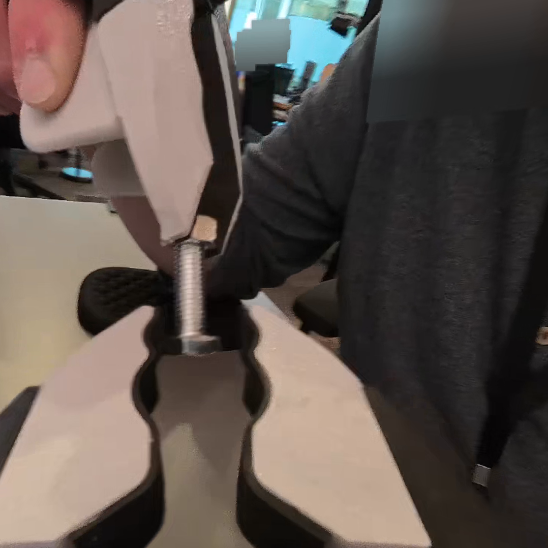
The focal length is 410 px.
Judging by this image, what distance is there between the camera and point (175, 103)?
113mm

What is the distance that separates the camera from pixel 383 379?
1.182 ft

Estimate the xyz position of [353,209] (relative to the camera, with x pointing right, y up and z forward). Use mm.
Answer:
(63, 50, 384)

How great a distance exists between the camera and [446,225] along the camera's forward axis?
32.3 cm

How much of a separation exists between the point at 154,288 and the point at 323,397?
378 mm

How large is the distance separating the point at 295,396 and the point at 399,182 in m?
0.291

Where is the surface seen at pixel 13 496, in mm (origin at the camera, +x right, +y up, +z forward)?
(-43, -37, 56)

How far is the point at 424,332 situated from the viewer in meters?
0.329

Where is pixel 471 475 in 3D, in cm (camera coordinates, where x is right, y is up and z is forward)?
(13.9, -14.7, 30.2)

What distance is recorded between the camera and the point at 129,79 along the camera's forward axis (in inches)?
4.27

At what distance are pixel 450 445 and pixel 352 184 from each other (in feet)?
0.740

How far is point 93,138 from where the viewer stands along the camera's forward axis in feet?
0.388

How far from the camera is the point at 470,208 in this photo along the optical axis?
0.317m

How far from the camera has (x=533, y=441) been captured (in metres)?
0.284

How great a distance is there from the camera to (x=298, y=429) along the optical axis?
79 mm
